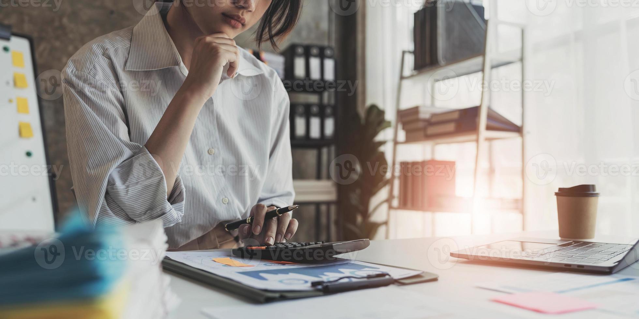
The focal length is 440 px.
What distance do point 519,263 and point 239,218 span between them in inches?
27.1

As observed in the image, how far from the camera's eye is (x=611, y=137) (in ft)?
5.59

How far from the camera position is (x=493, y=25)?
7.49 feet

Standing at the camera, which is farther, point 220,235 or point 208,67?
point 220,235

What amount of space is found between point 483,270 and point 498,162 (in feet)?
5.77

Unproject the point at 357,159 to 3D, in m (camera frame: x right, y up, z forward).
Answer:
(0.27, 0.00, 3.06)

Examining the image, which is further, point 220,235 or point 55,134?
point 55,134

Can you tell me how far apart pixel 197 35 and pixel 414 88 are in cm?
206

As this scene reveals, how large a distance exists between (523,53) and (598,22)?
321 mm

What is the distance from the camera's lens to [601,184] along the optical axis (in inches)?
68.2

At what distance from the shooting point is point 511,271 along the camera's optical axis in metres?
0.66

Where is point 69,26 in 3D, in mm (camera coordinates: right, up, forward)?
(-1668, 892, 2916)

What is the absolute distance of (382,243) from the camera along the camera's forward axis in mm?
993

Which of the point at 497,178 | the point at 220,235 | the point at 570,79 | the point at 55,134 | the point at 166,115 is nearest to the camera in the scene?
the point at 166,115

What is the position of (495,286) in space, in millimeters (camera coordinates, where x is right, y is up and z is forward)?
(225, -163, 558)

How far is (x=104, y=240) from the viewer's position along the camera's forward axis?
1.01ft

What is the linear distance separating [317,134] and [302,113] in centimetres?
19

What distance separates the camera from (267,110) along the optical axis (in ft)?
4.25

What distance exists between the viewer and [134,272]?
11.9 inches

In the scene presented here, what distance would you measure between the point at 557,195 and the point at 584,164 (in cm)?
92

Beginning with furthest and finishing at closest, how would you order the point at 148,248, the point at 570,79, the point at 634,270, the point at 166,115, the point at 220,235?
1. the point at 570,79
2. the point at 220,235
3. the point at 166,115
4. the point at 634,270
5. the point at 148,248

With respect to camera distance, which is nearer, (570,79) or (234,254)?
(234,254)

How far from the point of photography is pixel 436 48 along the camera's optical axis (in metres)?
2.45
